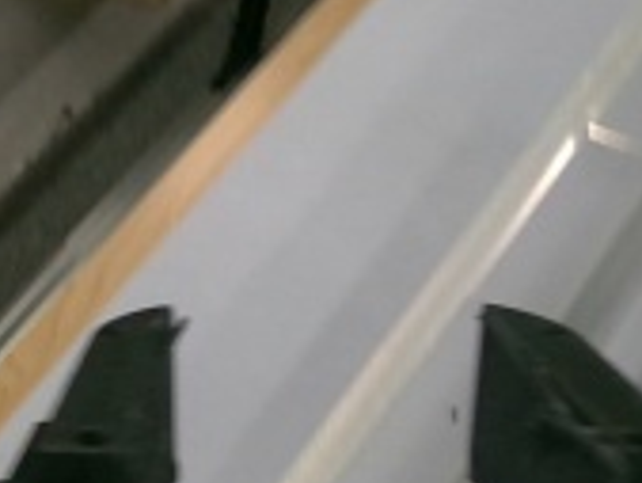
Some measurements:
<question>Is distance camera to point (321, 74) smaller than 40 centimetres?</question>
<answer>no</answer>
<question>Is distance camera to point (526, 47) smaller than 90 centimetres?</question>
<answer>yes</answer>
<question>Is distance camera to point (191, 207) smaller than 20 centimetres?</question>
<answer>no</answer>
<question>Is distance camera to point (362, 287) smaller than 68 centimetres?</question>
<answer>yes</answer>
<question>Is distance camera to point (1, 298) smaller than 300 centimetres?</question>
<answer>yes</answer>
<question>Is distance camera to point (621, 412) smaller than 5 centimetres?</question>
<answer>no</answer>
